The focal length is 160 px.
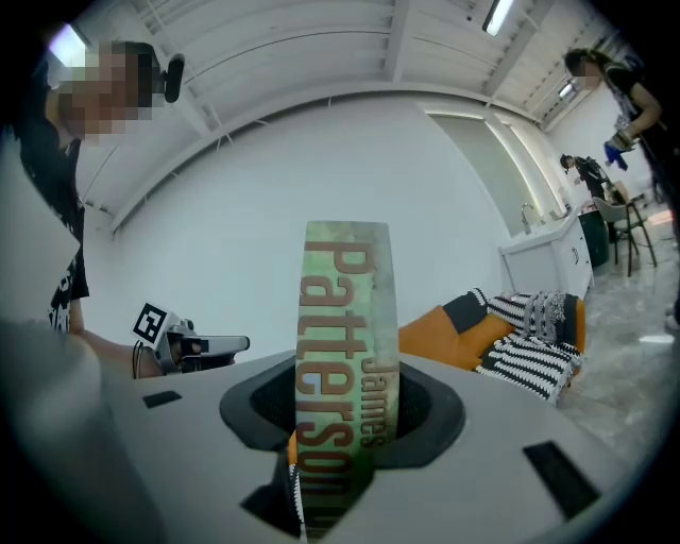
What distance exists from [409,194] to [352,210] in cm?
44.0

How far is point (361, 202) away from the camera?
102.7 centimetres

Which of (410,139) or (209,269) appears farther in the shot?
(410,139)

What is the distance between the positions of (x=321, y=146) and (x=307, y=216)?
0.670 meters

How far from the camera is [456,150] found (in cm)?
112.1

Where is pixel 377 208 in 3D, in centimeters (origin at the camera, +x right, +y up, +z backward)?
(23.9, 41.3, -101.9)

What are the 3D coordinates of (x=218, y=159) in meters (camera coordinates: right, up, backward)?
(-1.184, 1.063, -1.134)

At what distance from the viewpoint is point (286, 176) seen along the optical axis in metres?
1.068

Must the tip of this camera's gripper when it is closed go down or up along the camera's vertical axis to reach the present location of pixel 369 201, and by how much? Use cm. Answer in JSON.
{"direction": "up", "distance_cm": 52.1}

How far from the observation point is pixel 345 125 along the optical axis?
3.799 ft

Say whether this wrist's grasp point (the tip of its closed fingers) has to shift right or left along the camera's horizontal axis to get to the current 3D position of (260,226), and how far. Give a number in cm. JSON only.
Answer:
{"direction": "left", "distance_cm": 54.2}

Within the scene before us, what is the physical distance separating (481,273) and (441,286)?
0.375 m

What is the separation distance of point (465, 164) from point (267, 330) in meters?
2.090

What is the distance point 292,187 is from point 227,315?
982mm

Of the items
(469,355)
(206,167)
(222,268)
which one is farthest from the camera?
(206,167)

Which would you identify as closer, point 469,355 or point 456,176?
point 469,355

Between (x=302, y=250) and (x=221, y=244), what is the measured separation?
61.9 cm

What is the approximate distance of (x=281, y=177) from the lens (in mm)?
1068

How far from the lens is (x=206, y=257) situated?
97.6 cm

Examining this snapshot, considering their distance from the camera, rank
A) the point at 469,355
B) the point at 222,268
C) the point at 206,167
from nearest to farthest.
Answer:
the point at 469,355
the point at 222,268
the point at 206,167

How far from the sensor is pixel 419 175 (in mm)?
1064

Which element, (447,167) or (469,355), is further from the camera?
(447,167)

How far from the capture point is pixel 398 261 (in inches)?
37.88

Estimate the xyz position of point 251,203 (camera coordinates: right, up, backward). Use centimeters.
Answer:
(-66.2, 49.2, -103.7)

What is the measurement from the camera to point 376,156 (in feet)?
3.585

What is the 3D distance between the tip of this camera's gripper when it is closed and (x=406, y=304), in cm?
91.8

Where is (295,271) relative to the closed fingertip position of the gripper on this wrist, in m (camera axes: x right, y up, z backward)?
(-0.272, 0.048, -0.848)
